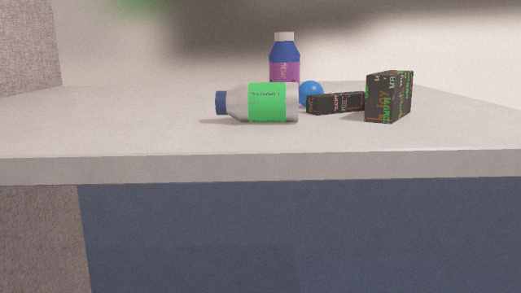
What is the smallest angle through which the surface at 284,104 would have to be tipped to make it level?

88°.

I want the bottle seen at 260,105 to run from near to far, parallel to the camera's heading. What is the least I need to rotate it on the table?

87°.

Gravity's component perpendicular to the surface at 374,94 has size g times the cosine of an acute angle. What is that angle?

90°.

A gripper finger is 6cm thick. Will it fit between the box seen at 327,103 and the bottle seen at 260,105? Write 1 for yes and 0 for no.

0

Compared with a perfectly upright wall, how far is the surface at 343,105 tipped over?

0°.

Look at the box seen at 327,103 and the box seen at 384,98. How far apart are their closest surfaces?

2cm.

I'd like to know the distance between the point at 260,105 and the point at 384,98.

15cm.

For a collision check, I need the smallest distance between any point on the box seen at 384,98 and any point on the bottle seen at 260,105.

8cm.

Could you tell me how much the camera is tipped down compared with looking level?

14°.

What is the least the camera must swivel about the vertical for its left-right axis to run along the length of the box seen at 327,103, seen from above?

26°.

